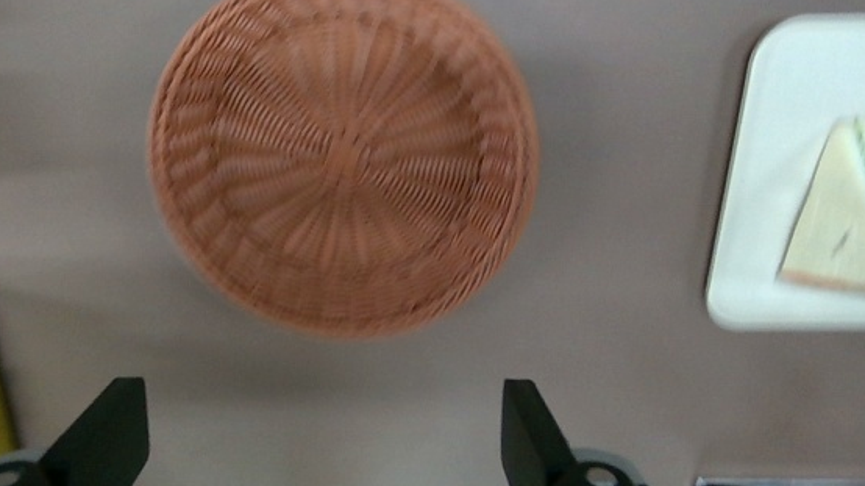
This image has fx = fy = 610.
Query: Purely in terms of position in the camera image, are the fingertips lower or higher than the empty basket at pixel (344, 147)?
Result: The fingertips are lower in the camera image.
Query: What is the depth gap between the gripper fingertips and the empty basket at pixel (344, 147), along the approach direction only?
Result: The empty basket at pixel (344, 147): 34 cm.
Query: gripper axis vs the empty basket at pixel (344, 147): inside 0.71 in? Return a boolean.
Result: false
